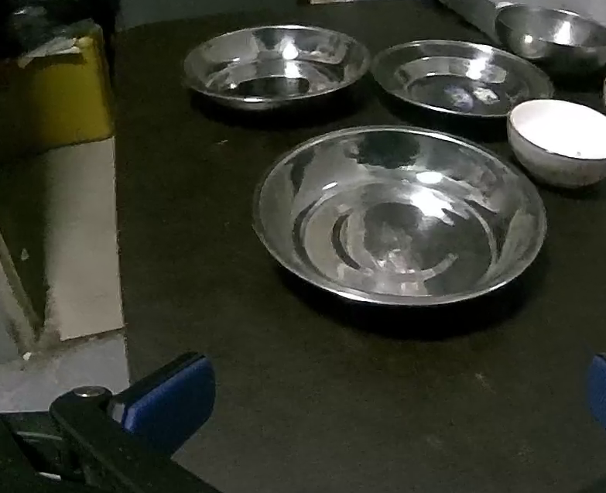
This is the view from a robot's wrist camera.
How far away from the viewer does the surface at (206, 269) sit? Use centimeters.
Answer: Close to 32.0 centimeters.
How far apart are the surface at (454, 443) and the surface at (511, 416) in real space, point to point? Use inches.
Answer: roughly 1.2 inches
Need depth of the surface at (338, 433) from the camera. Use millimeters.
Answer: The surface at (338, 433) sits about 239 millimeters away.
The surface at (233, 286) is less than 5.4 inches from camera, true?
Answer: no
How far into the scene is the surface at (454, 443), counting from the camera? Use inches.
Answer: 9.1 inches.
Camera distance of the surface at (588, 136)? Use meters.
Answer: About 0.386 meters.
